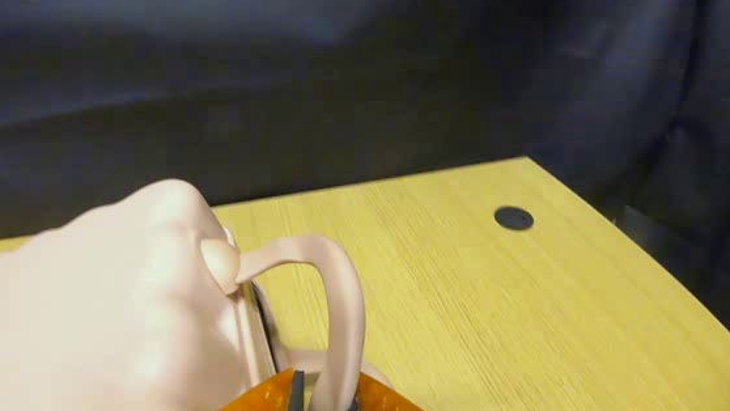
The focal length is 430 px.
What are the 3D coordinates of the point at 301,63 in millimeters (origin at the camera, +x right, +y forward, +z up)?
(-69, 433, 180)

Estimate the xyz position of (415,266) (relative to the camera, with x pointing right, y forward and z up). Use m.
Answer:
(0.057, 0.455, -0.077)

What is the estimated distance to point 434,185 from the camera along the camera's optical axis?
593 millimetres

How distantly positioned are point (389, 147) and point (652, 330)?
42.6 cm

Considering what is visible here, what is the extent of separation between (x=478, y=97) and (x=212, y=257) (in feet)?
1.567

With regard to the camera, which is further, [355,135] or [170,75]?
[355,135]

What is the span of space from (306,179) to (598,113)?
1.709 feet

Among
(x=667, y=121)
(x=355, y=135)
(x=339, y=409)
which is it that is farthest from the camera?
(x=667, y=121)

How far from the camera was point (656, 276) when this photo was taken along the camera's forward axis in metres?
0.438

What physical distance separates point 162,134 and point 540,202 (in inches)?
20.27

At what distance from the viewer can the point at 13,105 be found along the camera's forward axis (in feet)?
1.076

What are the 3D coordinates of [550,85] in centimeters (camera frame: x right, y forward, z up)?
(28.8, 57.0, 20.6)

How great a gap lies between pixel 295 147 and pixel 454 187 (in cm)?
24.0

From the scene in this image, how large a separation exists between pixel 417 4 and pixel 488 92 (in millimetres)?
179

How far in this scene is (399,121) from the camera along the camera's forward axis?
0.528 meters

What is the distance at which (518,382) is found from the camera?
327 mm

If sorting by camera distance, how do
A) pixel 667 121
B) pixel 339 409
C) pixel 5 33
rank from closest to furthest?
1. pixel 339 409
2. pixel 5 33
3. pixel 667 121

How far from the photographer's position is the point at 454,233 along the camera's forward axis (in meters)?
0.503

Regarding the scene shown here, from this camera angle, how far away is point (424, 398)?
0.316 meters

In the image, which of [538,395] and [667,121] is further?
[667,121]

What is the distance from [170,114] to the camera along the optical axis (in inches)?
16.28

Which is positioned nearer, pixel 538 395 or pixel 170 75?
pixel 538 395

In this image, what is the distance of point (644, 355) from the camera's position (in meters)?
0.339
